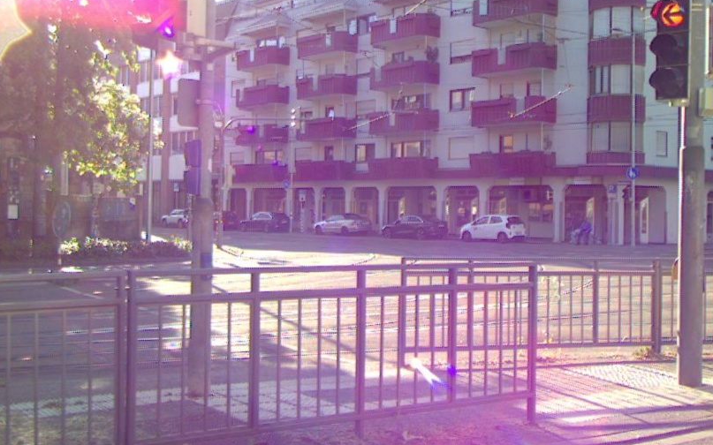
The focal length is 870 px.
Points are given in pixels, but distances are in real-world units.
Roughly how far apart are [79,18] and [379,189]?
35723mm

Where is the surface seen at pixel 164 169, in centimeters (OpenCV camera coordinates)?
(-1703, -449, 7606)

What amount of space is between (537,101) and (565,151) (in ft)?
9.53

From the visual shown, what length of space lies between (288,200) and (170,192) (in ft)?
63.9

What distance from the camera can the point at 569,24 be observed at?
152 ft

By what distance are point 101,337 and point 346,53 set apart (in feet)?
167

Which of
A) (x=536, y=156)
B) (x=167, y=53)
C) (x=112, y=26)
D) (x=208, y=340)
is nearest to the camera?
(x=167, y=53)

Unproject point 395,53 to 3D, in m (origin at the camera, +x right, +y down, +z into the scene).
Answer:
(2.45, -10.59, 56.66)

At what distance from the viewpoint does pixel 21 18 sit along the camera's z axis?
24340mm

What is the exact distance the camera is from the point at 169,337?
9.51 metres

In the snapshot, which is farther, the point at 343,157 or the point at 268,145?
the point at 268,145

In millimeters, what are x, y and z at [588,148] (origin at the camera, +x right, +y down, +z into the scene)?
(11656, -3609, 44659)

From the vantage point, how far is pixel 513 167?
48.9 metres

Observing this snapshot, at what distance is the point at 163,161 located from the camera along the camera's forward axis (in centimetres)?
7606

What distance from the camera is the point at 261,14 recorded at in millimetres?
64592

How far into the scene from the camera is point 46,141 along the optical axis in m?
24.0

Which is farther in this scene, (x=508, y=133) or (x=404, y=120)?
(x=404, y=120)

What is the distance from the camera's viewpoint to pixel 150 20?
608cm

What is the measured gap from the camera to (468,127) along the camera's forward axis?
51.2 meters

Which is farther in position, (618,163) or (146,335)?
(618,163)

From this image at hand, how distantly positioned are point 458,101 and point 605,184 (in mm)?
10818

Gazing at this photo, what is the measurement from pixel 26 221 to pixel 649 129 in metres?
32.1

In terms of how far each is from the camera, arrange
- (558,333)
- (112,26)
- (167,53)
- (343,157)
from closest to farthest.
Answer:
(167,53) < (558,333) < (112,26) < (343,157)
